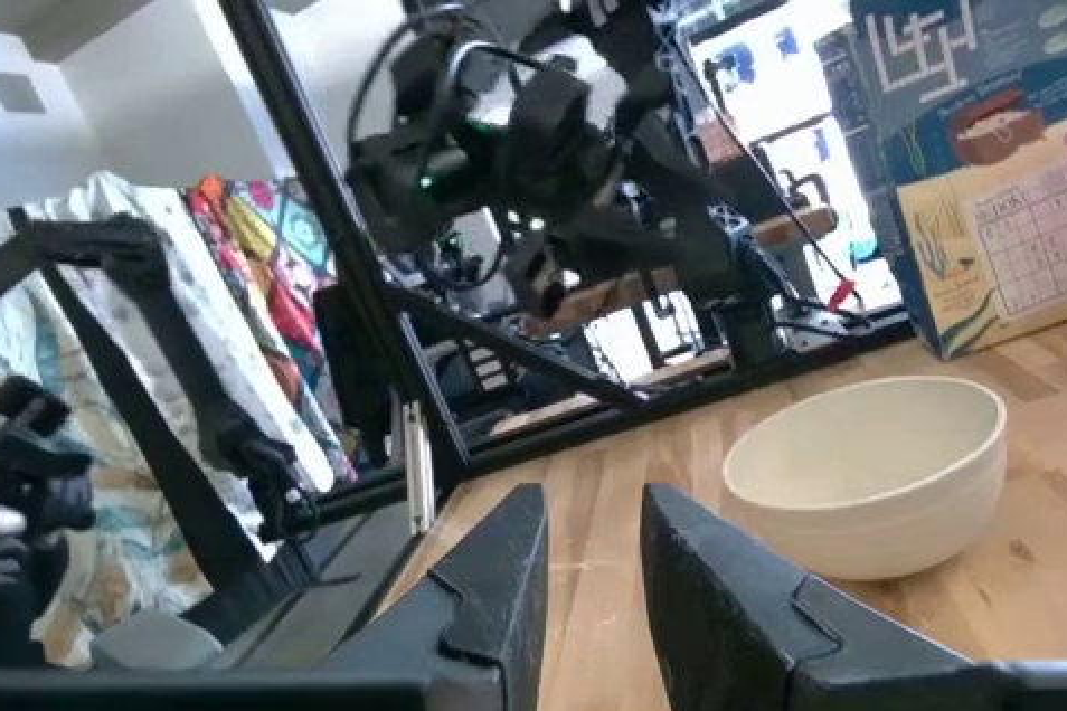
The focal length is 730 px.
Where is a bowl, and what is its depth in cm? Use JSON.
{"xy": [864, 477], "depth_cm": 45.2}
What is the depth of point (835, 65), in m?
0.592
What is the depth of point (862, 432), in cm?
46.0
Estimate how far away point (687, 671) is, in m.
0.086
